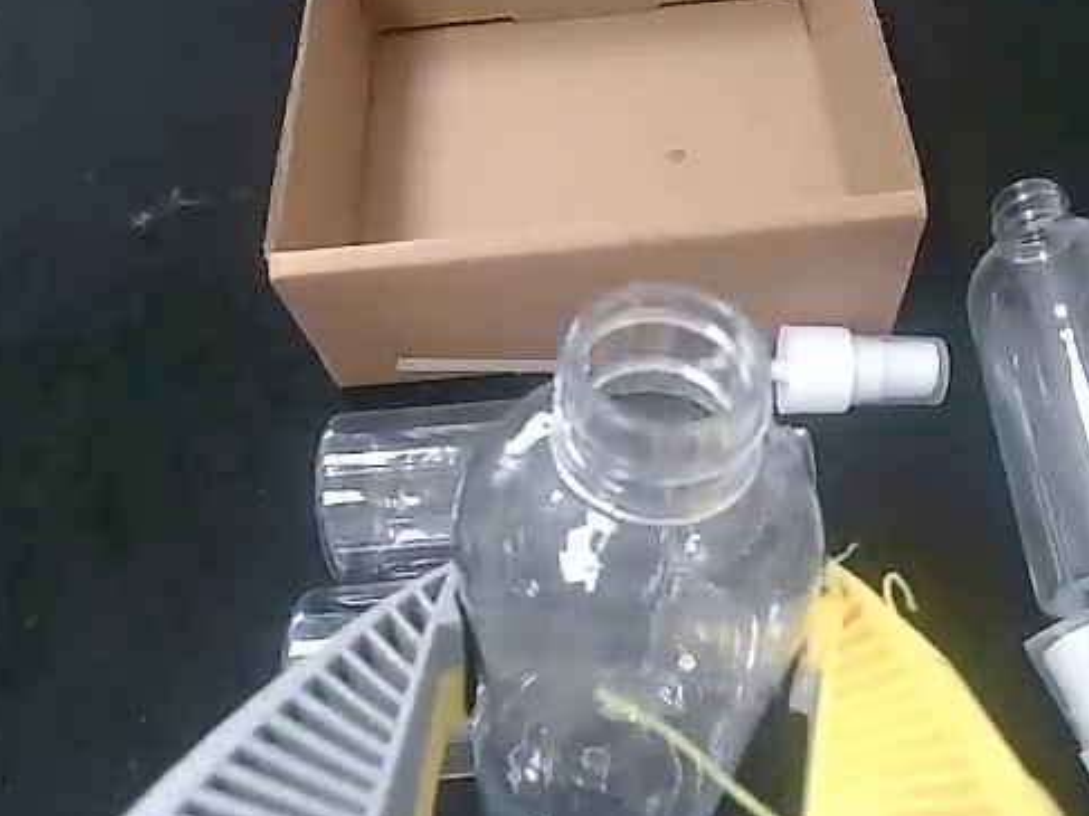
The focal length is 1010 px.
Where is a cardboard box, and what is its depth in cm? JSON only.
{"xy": [555, 101], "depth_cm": 32.5}
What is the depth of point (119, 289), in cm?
32.1
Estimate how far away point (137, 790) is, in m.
0.240
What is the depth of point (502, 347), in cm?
25.8
